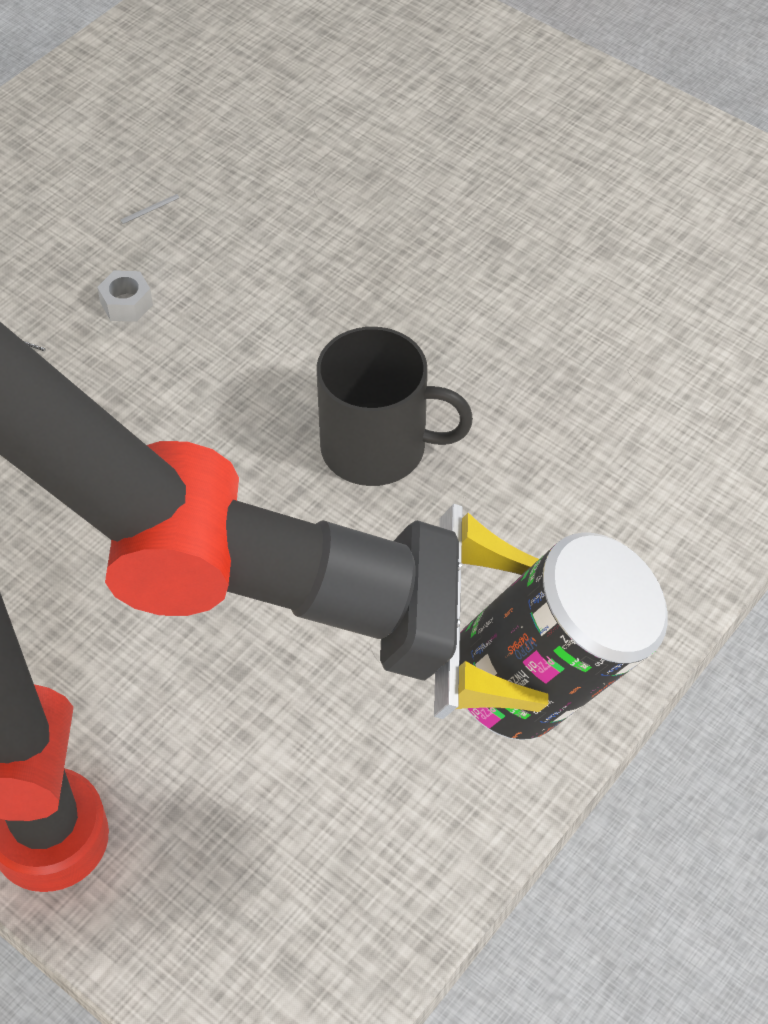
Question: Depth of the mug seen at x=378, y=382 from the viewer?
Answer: about 4.3 feet

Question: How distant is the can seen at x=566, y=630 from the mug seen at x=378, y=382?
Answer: about 1.7 feet

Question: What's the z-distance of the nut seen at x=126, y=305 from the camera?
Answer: about 4.5 feet

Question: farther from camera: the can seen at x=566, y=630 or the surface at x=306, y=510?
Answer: the surface at x=306, y=510

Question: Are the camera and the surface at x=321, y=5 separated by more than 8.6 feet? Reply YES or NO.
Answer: NO

